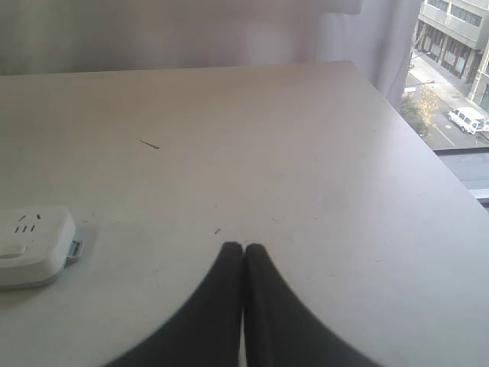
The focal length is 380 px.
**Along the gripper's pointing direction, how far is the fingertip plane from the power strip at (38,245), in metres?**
0.160 metres.

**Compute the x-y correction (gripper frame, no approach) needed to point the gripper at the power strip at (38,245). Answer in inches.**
6.3 inches left; 3.6 inches down.

